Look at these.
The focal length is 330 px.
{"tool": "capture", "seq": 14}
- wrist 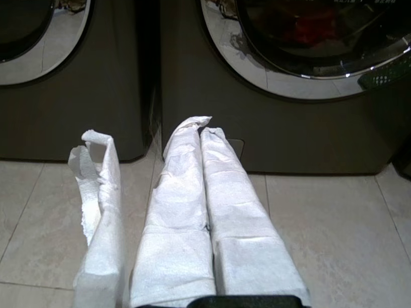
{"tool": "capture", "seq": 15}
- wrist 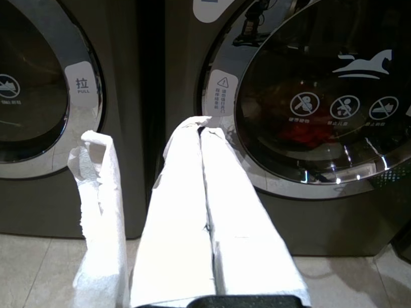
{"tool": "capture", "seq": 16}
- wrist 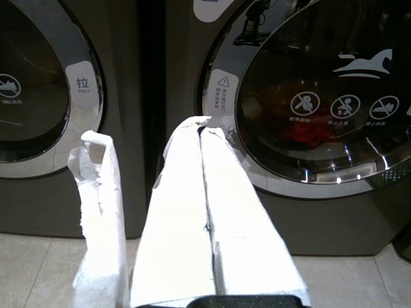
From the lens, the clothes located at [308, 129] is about 71.5 cm away.
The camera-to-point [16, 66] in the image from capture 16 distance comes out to 60.1 cm.
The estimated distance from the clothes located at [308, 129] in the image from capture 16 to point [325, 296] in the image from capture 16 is 53.5 cm.
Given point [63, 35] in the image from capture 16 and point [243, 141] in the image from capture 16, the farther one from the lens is point [243, 141] in the image from capture 16.
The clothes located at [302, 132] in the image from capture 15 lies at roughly 72.0 cm from the camera.
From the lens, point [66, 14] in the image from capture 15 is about 53.0 cm away.
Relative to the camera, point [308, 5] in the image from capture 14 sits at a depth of 65.4 cm.
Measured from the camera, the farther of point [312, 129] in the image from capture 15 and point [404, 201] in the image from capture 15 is point [404, 201] in the image from capture 15.
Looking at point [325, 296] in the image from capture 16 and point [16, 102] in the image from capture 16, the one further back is point [325, 296] in the image from capture 16.
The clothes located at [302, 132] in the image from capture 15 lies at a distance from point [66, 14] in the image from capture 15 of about 51.0 cm.
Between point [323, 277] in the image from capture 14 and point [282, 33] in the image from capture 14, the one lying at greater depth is point [323, 277] in the image from capture 14.
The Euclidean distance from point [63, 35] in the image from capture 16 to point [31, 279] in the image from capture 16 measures 74.6 cm.
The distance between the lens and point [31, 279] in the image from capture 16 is 92.8 cm.
